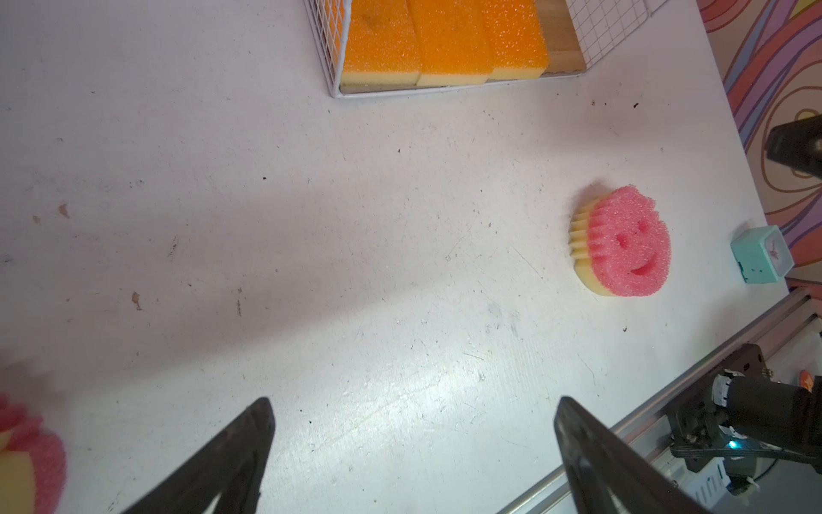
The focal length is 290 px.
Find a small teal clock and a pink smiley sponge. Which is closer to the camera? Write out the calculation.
Small teal clock: pixel (754, 259), depth ≈ 39.5 cm
Pink smiley sponge: pixel (620, 240), depth ≈ 28.8 cm
Comparison: 28.8 < 39.5
Closer to the camera: pink smiley sponge
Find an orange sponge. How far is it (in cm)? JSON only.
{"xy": [455, 49], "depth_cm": 24.6}
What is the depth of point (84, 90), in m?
0.183
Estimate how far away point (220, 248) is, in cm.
19.7
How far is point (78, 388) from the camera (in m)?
0.164
